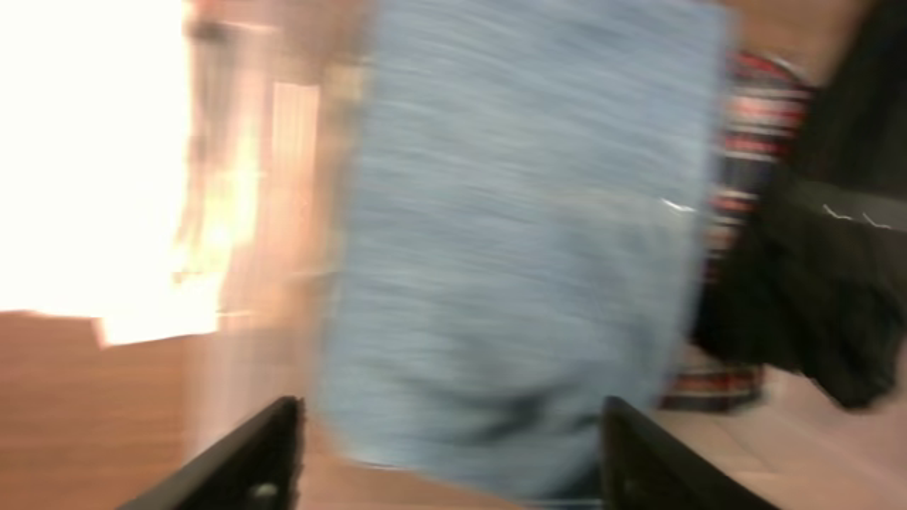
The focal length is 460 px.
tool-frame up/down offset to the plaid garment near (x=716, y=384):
12 cm down.
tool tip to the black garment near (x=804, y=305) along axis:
12 cm.
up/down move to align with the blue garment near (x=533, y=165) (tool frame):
2 cm up.
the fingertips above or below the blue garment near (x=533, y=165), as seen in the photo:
Below.
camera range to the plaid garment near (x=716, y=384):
27 cm.
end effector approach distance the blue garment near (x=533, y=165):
11 cm.
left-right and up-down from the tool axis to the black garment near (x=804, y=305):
18 cm right, 5 cm down.
